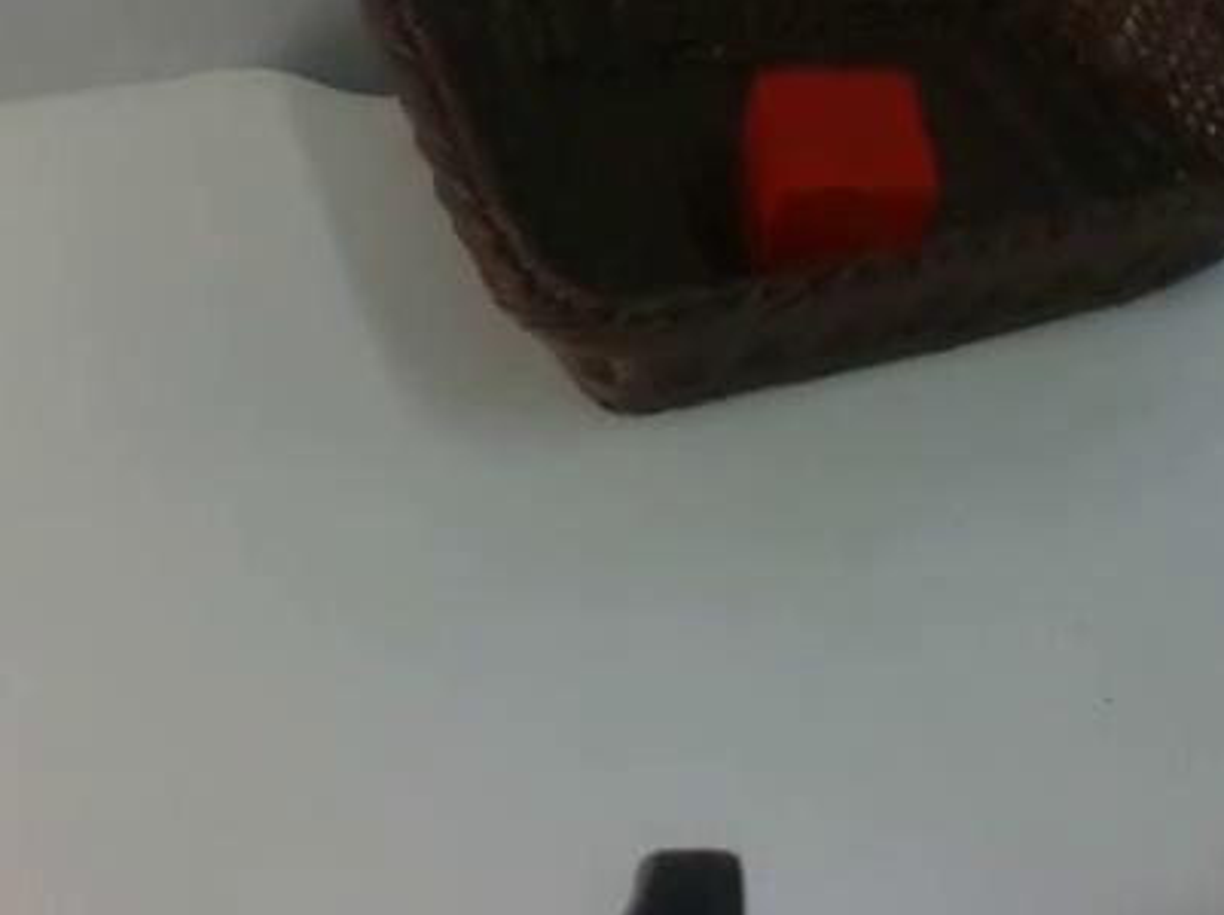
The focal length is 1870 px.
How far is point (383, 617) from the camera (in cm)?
51.8
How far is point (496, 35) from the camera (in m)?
0.618
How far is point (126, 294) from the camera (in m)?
0.583
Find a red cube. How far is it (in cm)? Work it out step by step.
Pixel: (843, 184)
Opposite edges: (746, 169), (935, 169)
Apparent span = 935 - 746 = 189 px
Physical span: about 5.6 cm
Depth = focal length * physical span / apparent span = 1870 * 5.6 / 189 = 55.4 cm
